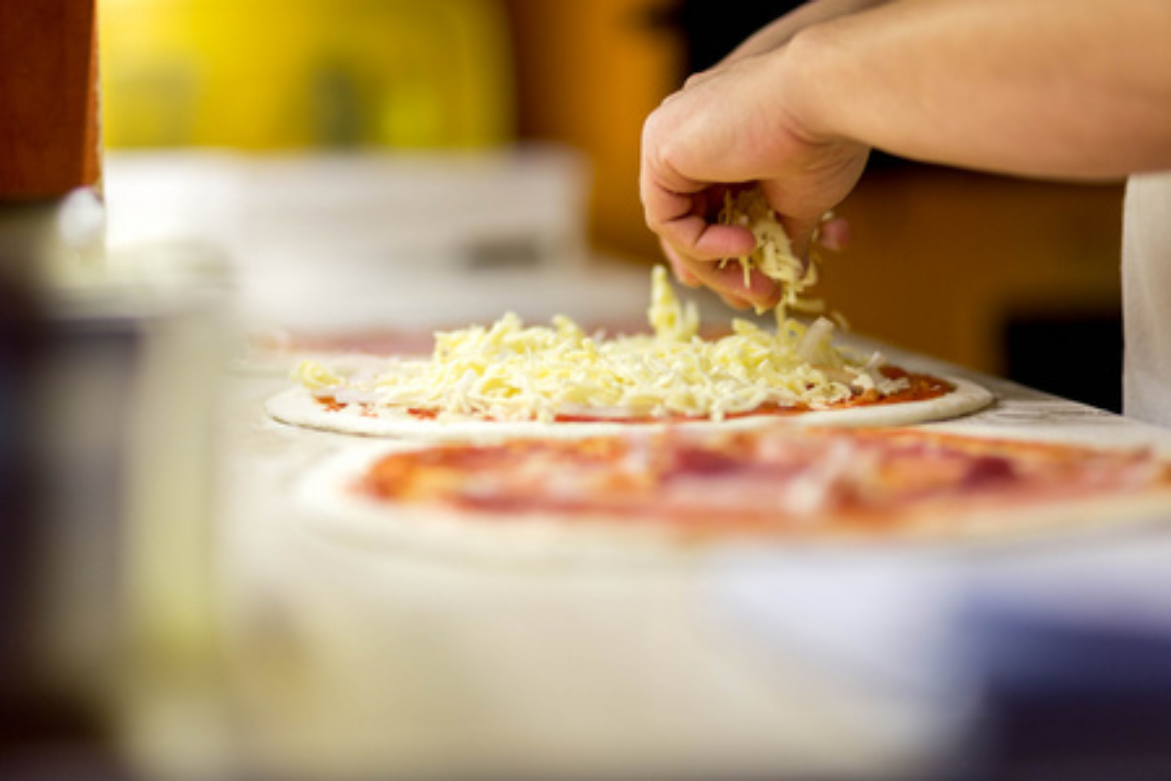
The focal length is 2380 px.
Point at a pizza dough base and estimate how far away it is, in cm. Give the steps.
Location: (573, 430)
Edge pixels: (271, 415), (990, 399)
Span in pixels = √((990 − 271)² + (415 − 399)²) = 719 px
Physical span ≈ 30.6 cm
Distance = focal length × physical span ÷ span in pixels = 2380 × 30.6 ÷ 719 = 101.3 cm
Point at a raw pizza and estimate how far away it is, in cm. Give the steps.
Location: (620, 383)
Edge pixels: (266, 404), (990, 394)
Span in pixels = √((990 − 266)² + (404 − 394)²) = 724 px
Physical span ≈ 31.4 cm
Distance = focal length × physical span ÷ span in pixels = 2380 × 31.4 ÷ 724 = 103.2 cm
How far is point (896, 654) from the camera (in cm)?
69.0
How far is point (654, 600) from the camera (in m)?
0.729
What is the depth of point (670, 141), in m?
1.055
